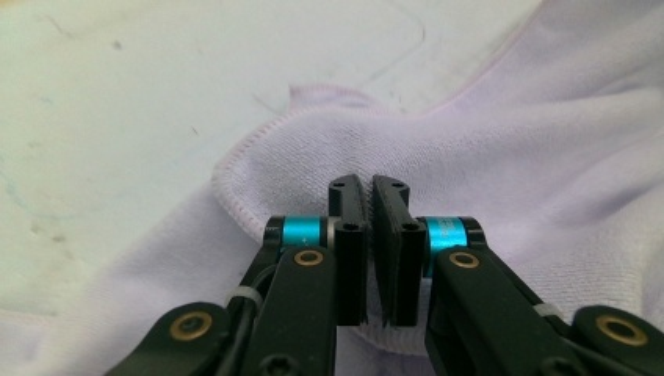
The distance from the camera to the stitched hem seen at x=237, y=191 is 132 millimeters.
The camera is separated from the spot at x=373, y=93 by 219 millimeters.
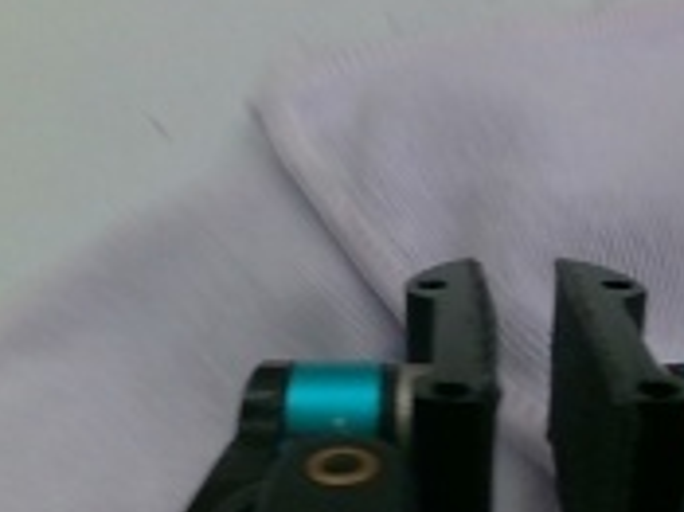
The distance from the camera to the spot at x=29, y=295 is 186 millimeters.
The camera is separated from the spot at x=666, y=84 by 200 millimeters.
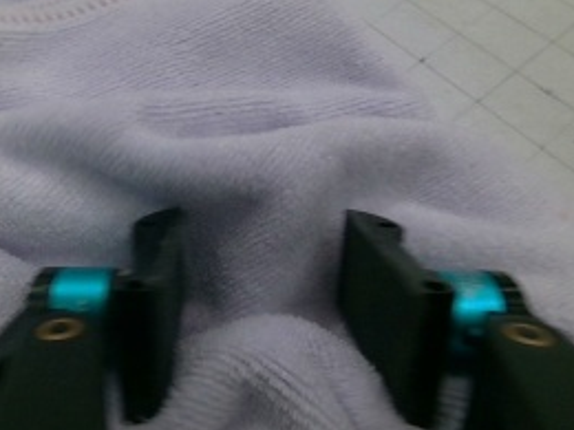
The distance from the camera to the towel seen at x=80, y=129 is 90 millimeters.
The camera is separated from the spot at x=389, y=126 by 108 millimeters.
